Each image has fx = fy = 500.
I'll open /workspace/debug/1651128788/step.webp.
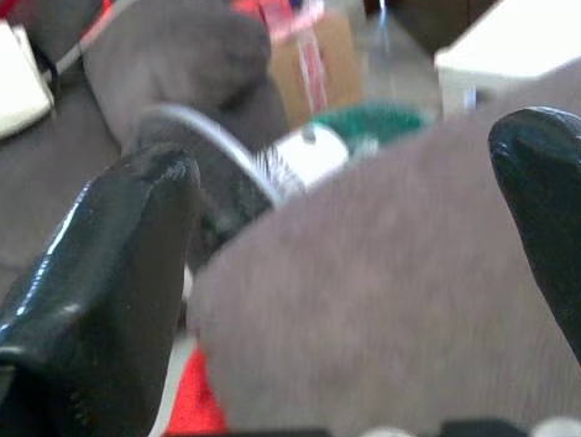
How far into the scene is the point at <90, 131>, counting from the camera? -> It's about 855 millimetres away.
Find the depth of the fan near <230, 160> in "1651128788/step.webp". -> I'd estimate 520 millimetres.
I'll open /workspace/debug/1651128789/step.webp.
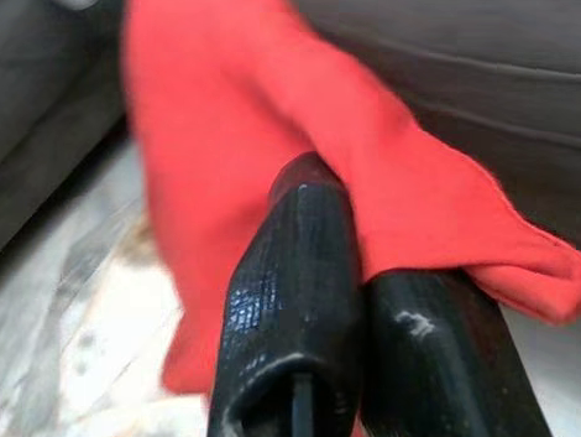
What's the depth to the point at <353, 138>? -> Maybe 76 millimetres.
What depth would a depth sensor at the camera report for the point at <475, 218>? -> Around 64 millimetres.
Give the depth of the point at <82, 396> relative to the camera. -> About 903 millimetres.
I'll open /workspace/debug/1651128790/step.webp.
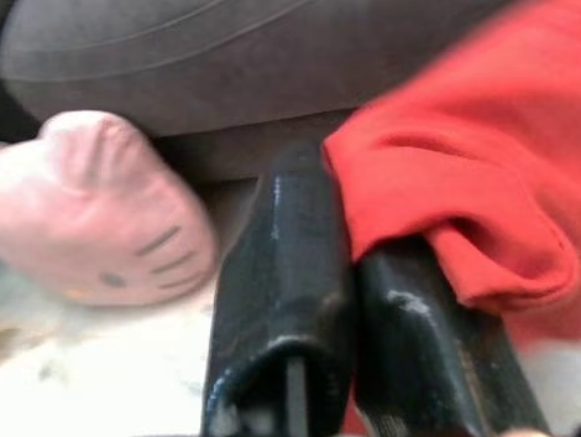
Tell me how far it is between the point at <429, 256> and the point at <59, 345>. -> Estimated: 982 millimetres.
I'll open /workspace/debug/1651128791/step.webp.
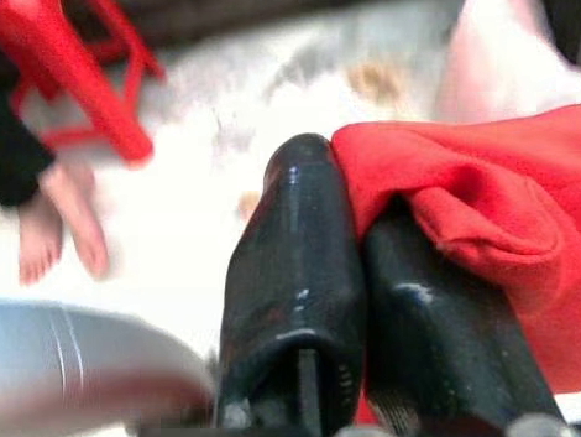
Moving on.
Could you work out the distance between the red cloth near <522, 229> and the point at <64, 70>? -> 972 millimetres or so.
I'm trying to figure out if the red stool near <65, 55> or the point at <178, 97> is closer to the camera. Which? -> Looks like the red stool near <65, 55>.
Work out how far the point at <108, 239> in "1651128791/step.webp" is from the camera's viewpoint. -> Approximately 971 millimetres.
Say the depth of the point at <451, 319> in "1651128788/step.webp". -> Estimated at 292 millimetres.
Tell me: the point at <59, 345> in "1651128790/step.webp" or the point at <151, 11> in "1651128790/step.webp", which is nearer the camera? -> The point at <151, 11> in "1651128790/step.webp" is nearer.
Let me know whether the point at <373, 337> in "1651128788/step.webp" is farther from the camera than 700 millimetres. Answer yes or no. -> no
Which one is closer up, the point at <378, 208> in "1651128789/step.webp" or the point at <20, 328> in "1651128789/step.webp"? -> Looks like the point at <378, 208> in "1651128789/step.webp".
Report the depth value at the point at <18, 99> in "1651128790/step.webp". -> It's about 699 millimetres away.
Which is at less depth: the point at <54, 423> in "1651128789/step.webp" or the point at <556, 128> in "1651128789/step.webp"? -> Should be the point at <556, 128> in "1651128789/step.webp".
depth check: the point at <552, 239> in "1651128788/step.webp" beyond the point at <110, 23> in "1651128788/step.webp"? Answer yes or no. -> no
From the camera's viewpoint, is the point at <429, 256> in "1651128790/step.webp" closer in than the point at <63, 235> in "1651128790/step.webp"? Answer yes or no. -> yes
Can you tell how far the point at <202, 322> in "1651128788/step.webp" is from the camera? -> The depth is 359 millimetres.
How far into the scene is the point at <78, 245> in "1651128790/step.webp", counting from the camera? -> It's about 710 millimetres away.
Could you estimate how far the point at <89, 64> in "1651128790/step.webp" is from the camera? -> Estimated at 600 millimetres.
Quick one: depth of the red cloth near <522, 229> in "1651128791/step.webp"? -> 61 millimetres, roughly.
